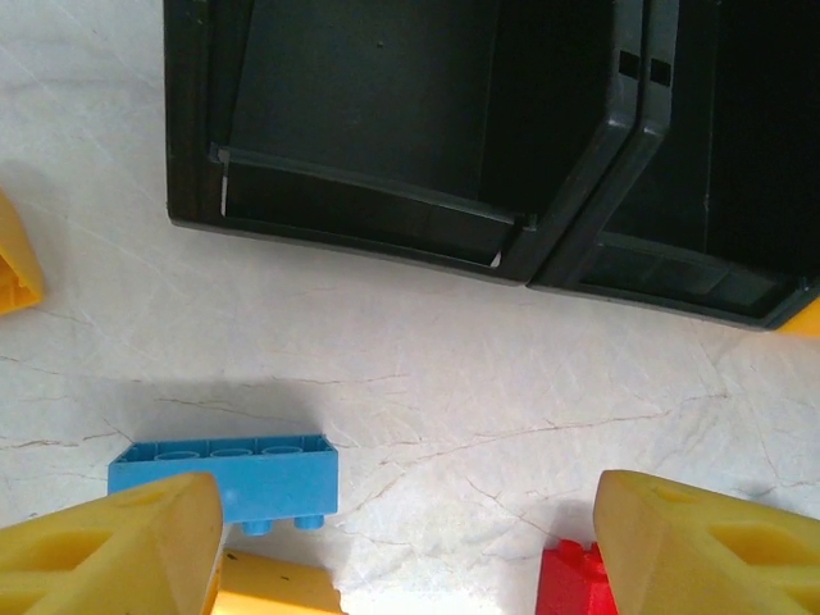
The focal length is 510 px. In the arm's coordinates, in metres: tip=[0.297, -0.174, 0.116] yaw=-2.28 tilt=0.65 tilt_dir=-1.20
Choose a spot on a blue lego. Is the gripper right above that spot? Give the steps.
Blue lego: at (279, 477)
Where the gripper would land: (329, 444)
Offset right in the image ≈ -0.017 m
Offset up in the image ≈ -0.008 m
Image right, in the arm's axes = (cos(yaw), sin(yaw)) = (cos(-2.28), sin(-2.28)) = (-0.651, -0.759)
Image up, in the arm's axes = (-sin(yaw), cos(yaw)) = (0.759, -0.651)
Move = offset right · image right + offset up · image up = -0.017 · (-0.651, -0.759) + (-0.008) · (0.759, -0.651) = (0.005, 0.018) m
Target = tip + move = (0.297, -0.174) + (0.005, 0.018) = (0.302, -0.156) m
Length of the move = √(0.005² + 0.018²) = 0.019 m
Lined up (within 0.02 m)? 0.019 < 0.02, so yes
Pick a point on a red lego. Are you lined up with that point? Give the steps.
Red lego: at (573, 583)
Where the gripper would land: (329, 444)
Offset right in the image ≈ 0.093 m
Offset up in the image ≈ -0.057 m
Image right, in the arm's axes = (cos(yaw), sin(yaw)) = (cos(-2.28), sin(-2.28)) = (-0.651, -0.759)
Image up, in the arm's axes = (-sin(yaw), cos(yaw)) = (0.759, -0.651)
Move = offset right · image right + offset up · image up = 0.093 · (-0.651, -0.759) + (-0.057) · (0.759, -0.651) = (-0.104, -0.033) m
Target = tip + move = (0.297, -0.174) + (-0.104, -0.033) = (0.193, -0.207) m
Length of the move = √((-0.104)² + (-0.033)²) = 0.109 m
Lined up (within 0.02 m)? 0.109 ≥ 0.02, so no
